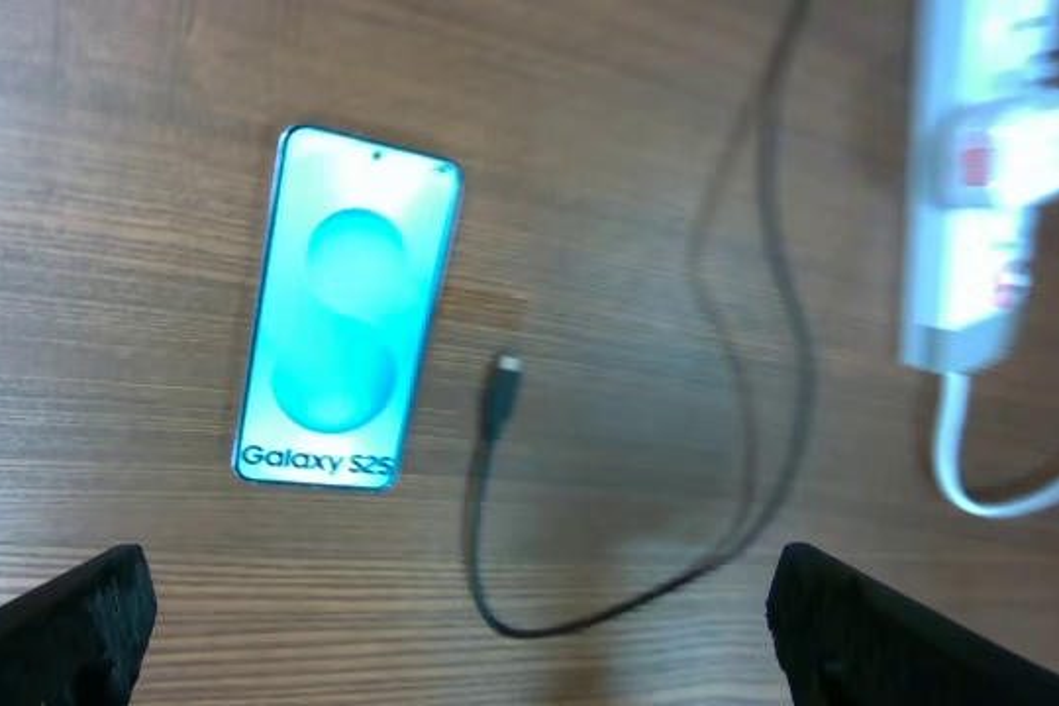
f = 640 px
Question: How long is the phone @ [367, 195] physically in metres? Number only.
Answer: 0.145

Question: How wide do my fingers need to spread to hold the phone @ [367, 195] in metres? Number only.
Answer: 0.069

